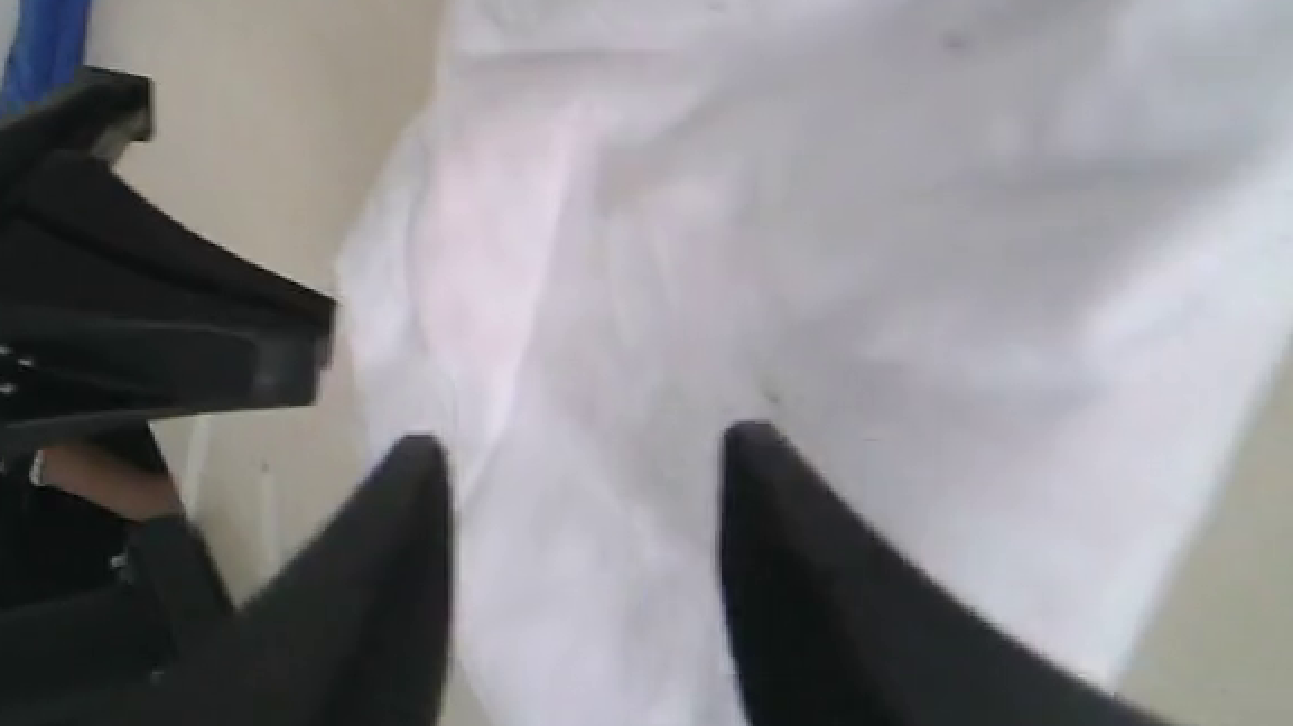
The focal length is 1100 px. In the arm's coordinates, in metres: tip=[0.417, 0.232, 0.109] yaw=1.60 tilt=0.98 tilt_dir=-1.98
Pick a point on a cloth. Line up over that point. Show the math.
Cloth: at (868, 126)
Spot straight below the gripper: (1097, 429)
Offset right in the picture ≈ -0.043 m
Offset up in the picture ≈ 0.053 m
Picture right, in the arm's axes = (cos(yaw), sin(yaw)) = (cos(1.60), sin(1.60)) = (-0.029, 1.000)
Picture up, in the arm's axes = (-sin(yaw), cos(yaw)) = (-1.000, -0.029)
Move = offset right × picture right + offset up × picture up = -0.043 × (-0.029, 1.000) + 0.053 × (-1.000, -0.029) = (-0.052, -0.045) m
New position = tip + move = (0.417, 0.232) + (-0.052, -0.045) = (0.365, 0.187) m
Length of the move = √((-0.052)² + (-0.045)²) = 0.069 m
Lined up to begin with (within 0.02 m)? 0.069 ≥ 0.02, so no
